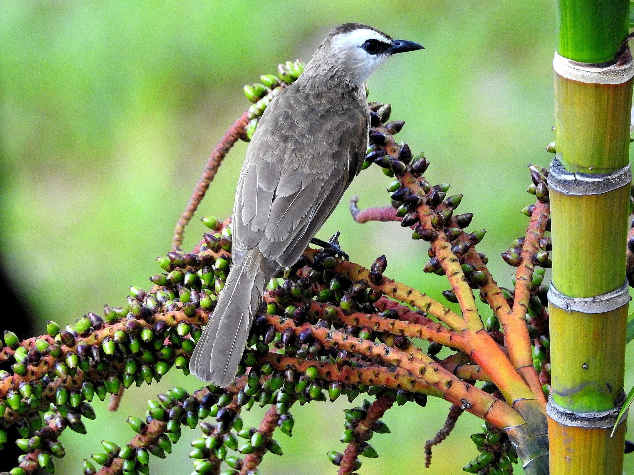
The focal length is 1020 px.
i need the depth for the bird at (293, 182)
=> Around 48.8 centimeters.
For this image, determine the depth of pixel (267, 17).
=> Approximately 67.0 centimeters.
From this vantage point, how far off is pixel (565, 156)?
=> I'd estimate 26.8 centimeters.
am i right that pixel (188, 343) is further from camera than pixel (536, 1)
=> No.
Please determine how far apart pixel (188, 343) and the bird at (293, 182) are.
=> About 17.5 centimeters.
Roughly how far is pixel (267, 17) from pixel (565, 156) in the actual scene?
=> roughly 43.1 centimeters
